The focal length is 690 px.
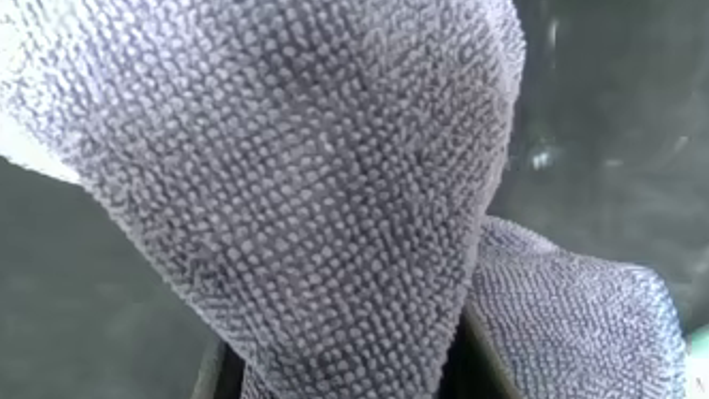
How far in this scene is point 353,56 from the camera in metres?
0.07

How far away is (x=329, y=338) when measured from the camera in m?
0.07

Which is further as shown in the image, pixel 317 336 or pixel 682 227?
pixel 682 227

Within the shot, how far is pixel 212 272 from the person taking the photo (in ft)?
0.24

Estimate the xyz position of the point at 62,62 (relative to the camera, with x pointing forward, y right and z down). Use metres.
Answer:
(0.071, -0.031, -0.015)

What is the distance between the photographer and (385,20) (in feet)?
0.24

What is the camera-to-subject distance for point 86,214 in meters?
0.17

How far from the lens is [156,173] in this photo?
7.2 centimetres

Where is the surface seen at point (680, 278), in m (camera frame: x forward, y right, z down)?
(0.236, 0.104, 0.026)

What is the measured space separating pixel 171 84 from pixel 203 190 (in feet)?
0.04

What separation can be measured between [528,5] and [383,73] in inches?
4.97

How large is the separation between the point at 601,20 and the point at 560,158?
3.8cm

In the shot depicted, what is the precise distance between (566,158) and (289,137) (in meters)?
0.15

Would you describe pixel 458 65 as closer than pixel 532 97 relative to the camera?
Yes

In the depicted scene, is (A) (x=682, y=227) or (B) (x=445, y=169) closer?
(B) (x=445, y=169)

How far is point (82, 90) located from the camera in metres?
0.07

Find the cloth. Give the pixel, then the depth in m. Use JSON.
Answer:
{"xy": [304, 141], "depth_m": 0.071}

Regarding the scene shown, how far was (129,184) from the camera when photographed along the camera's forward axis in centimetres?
7.3
